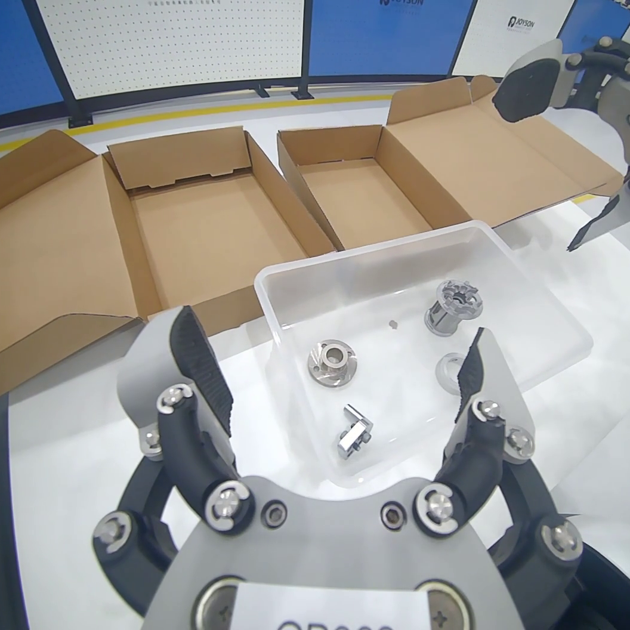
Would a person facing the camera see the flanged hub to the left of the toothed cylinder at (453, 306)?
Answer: no
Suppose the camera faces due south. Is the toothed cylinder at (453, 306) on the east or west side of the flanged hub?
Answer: west
